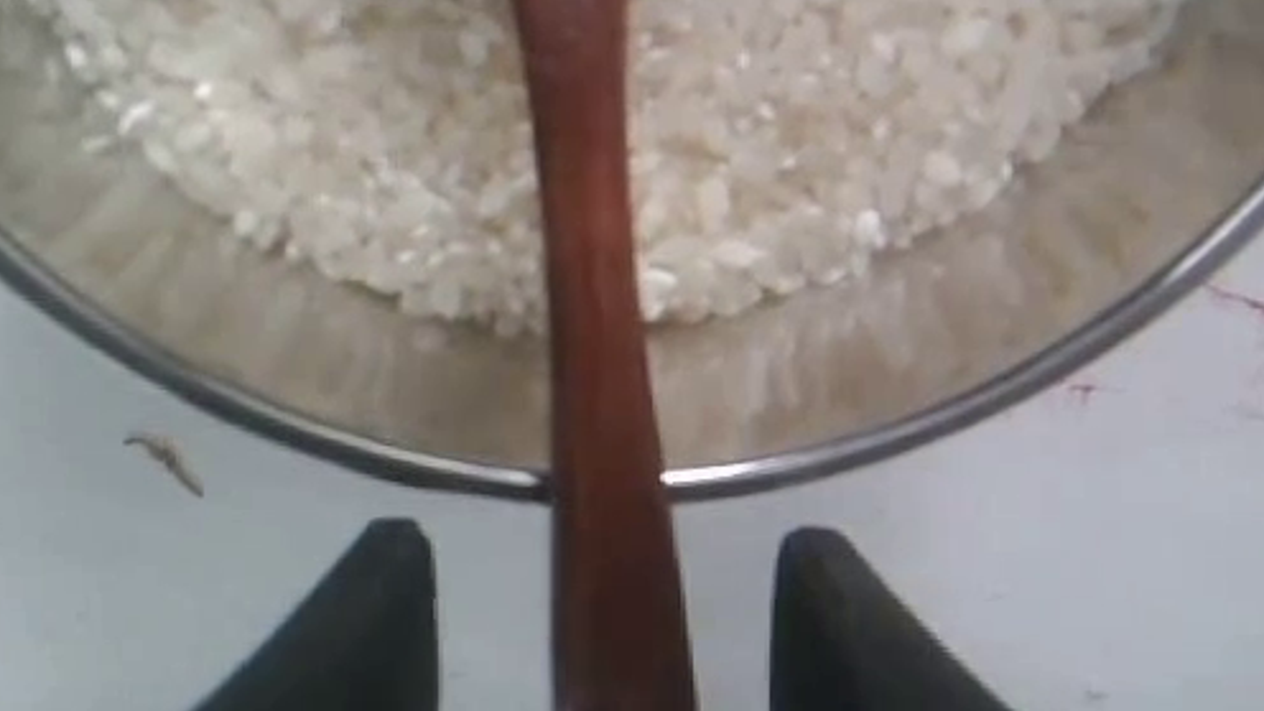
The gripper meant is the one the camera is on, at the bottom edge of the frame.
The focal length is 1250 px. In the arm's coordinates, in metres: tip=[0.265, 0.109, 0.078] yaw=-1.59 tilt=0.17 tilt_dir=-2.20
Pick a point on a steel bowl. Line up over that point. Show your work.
Steel bowl: pixel (29, 281)
Going straight down, the gripper lands at: (602, 671)
Error right in the picture ≈ -0.048 m
Error up in the picture ≈ 0.038 m
Picture right, in the arm's axes = (cos(yaw), sin(yaw)) = (cos(-1.59), sin(-1.59)) = (-0.019, -1.000)
Picture up, in the arm's axes = (-sin(yaw), cos(yaw)) = (1.000, -0.019)
Move = error right × picture right + error up × picture up = -0.048 × (-0.019, -1.000) + 0.038 × (1.000, -0.019) = (0.039, 0.047) m
New position = tip + move = (0.265, 0.109) + (0.039, 0.047) = (0.304, 0.156) m
Length of the move = √(0.039² + 0.047²) = 0.061 m
Lined up before the move (within 0.02 m)? 0.061 ≥ 0.02, so no
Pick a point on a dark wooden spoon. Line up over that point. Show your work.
Dark wooden spoon: pixel (592, 243)
Going straight down, the gripper lands at: (602, 671)
Error right in the picture ≈ -0.001 m
Error up in the picture ≈ 0.041 m
Picture right, in the arm's axes = (cos(yaw), sin(yaw)) = (cos(-1.59), sin(-1.59)) = (-0.019, -1.000)
Picture up, in the arm's axes = (-sin(yaw), cos(yaw)) = (1.000, -0.019)
Move = error right × picture right + error up × picture up = -0.001 × (-0.019, -1.000) + 0.041 × (1.000, -0.019) = (0.041, 0.000) m
New position = tip + move = (0.265, 0.109) + (0.041, 0.000) = (0.306, 0.109) m
Length of the move = √(0.041² + 0.000²) = 0.041 m
Lined up before the move (within 0.02 m)? 0.041 ≥ 0.02, so no
